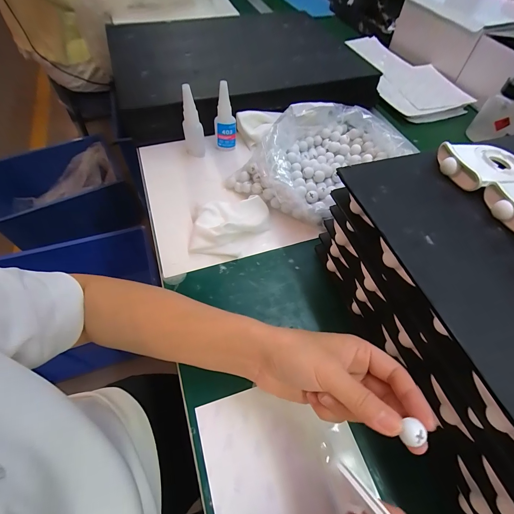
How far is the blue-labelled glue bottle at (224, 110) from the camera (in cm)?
44.3
